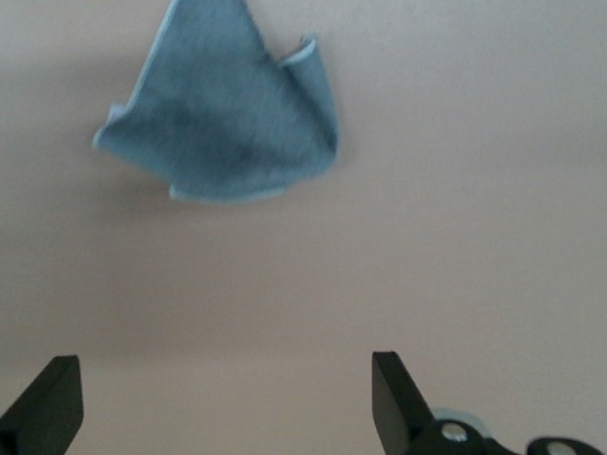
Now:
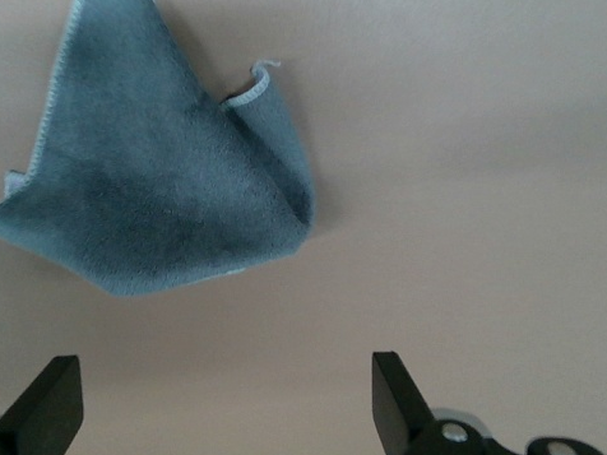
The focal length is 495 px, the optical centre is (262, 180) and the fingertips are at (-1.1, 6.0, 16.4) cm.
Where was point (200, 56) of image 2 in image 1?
[267, 26]
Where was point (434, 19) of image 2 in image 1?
[432, 11]
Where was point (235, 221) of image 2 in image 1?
[283, 145]
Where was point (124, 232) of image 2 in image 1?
[200, 150]
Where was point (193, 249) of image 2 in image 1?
[251, 164]
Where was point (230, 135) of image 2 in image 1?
[284, 83]
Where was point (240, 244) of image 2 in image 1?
[287, 162]
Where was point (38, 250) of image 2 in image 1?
[136, 159]
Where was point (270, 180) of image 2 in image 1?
[311, 117]
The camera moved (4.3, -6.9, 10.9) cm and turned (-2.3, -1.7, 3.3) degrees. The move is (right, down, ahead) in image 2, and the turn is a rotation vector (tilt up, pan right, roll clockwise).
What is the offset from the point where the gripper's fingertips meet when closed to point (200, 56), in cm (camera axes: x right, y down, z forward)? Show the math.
In image 1: (267, 26)
Lens distortion: small
With the camera's turn undone = (267, 26) rotated by (2.3, 1.7, -3.3) degrees = (272, 3)
Disparity in x = 272 − 200 = 72 px
Pixels from centre = 272 − 262 = 10 px
Depth = (focal length × move right − pixels from centre × move ahead) ÷ disparity = (495 × 4.3 − 10 × 10.9) ÷ 72 = (2128.5 − 109) ÷ 72 = 2019.5 ÷ 72 = 28.0 cm
Right of the camera = (x − centre x) × depth ÷ focal length = (200 − 262) × 28.0 ÷ 495 = -3.5 cm
Down from the camera = (y − centre y) × depth ÷ focal length = (56 − 180) × 28.0 ÷ 495 = -7.0 cm
From the fingertips = (right, down, depth) − fingertips = (-3.5, -7.0, 28.0) − (-1.1, 6.0, 16.4) = (-2.4, -13.0, 11.6) cm
Between the fingers? no
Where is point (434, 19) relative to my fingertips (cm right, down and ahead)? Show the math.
In image 1: (432, 11)
Lens distortion: small
With the camera's turn undone = (432, 11) rotated by (2.3, 1.7, -3.3) degrees = (440, -24)
Disparity in y = -24 − 19 = -43 px
Pixels from centre = -24 − 180 = -204 px
Depth = (focal length × move down − pixels from centre × move ahead) ÷ disparity = (495 × (-6.9) − (-204) × 10.9) ÷ (-43) = (-3415.5 − (-2223.6)) ÷ (-43) = -1191.9 ÷ (-43) = 27.7 cm
Right of the camera = (x − centre x) × depth ÷ focal length = (434 − 262) × 27.7 ÷ 495 = 9.6 cm
Down from the camera = (y − centre y) × depth ÷ focal length = (19 − 180) × 27.7 ÷ 495 = -9.0 cm
From the fingertips = (right, down, depth) − fingertips = (9.6, -9.0, 27.7) − (-1.1, 6.0, 16.4) = (10.7, -15.0, 11.3) cm
Between the fingers? no
